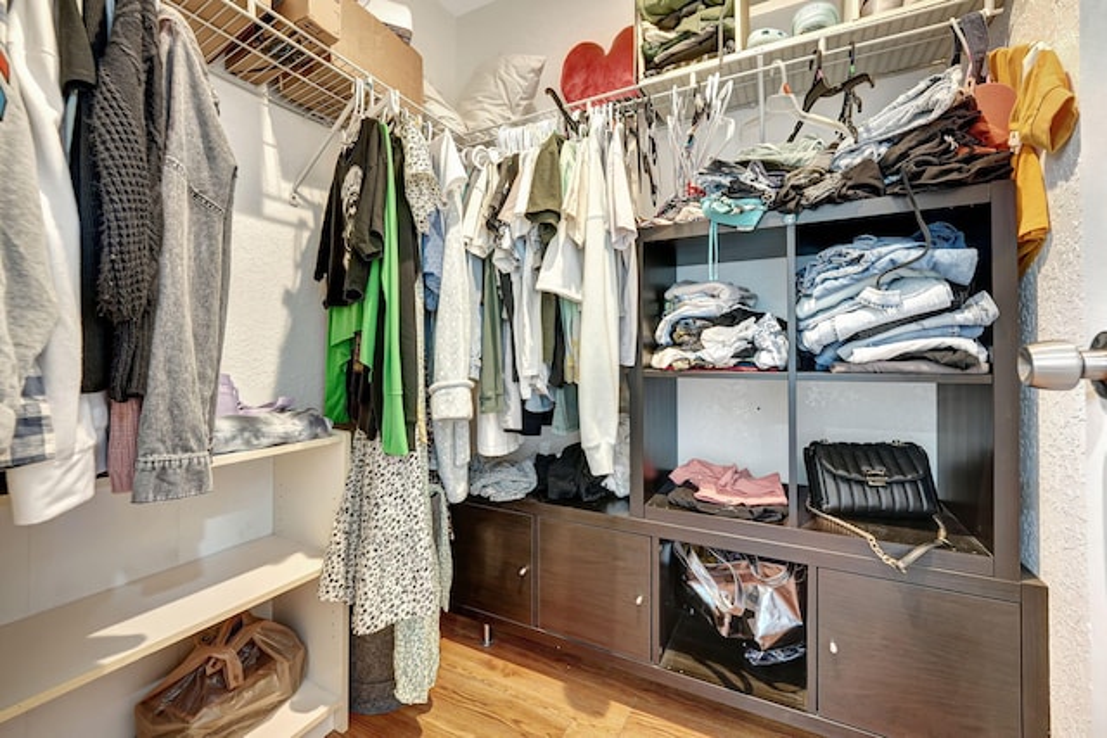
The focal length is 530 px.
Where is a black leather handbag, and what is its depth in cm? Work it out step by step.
Position in the image: (874, 489)
Endpoints: (803, 457), (945, 528)
Apparent size = sqrt((945 - 803)**2 + (528 - 457)**2) = 159 px
True size ~ 27.8 cm
Depth = focal length * true size / apparent size = 530 * 27.8 / 159 = 92.7 cm
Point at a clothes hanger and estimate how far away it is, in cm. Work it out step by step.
Position in the image: (851, 92)
Endpoints: (850, 133), (855, 44)
Apparent size = sqrt((855 - 850)**2 + (133 - 44)**2) = 89 px
True size ~ 16.3 cm
Depth = focal length * true size / apparent size = 530 * 16.3 / 89 = 97.1 cm
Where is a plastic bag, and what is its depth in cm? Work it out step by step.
Position in the image: (744, 595)
Endpoints: (673, 550), (801, 631)
Apparent size = sqrt((801 - 673)**2 + (631 - 550)**2) = 151 px
True size ~ 28.6 cm
Depth = focal length * true size / apparent size = 530 * 28.6 / 151 = 100.4 cm
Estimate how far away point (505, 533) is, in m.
1.143
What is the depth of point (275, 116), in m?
1.103
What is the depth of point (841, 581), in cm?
87.7
